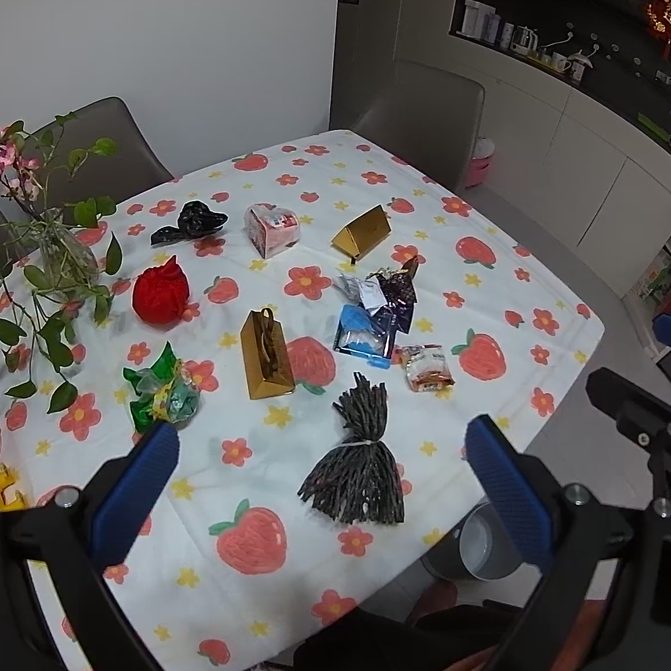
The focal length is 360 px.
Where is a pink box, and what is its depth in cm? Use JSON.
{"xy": [271, 231], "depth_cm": 51.3}
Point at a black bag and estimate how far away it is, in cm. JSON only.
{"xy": [192, 222], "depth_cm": 53.8}
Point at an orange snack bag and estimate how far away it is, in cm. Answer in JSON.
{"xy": [428, 368], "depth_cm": 42.3}
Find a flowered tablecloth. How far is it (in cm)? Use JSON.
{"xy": [377, 178], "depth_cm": 70.3}
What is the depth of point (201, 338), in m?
0.456
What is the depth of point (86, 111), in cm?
74.2
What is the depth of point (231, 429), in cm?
38.7
